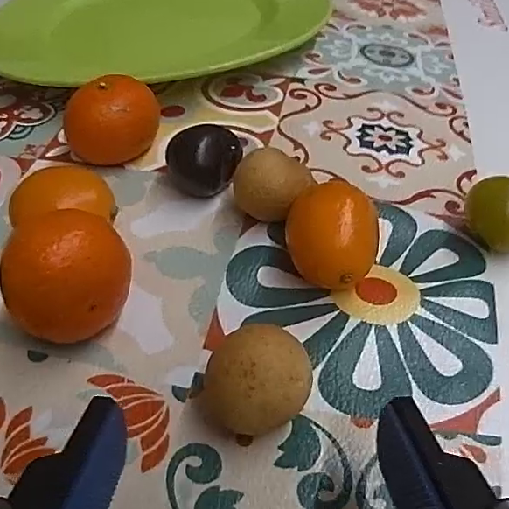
1. Based on this photo, what's the distance between the dark fruit located at column 202, row 155 and the tan round fruit located at column 255, row 387? A rough figure will do.
0.10 m
2. I'm about to grab the tan round fruit located at column 255, row 387. How wide is it? A rough figure will do.
0.03 m
3. How far into the scene is the green plate, counting from the camera? A rough figure will do.
0.32 m
4. Which one is more distant from the lens: the tan round fruit located at column 255, row 387 or the dark fruit located at column 202, row 155?
The dark fruit
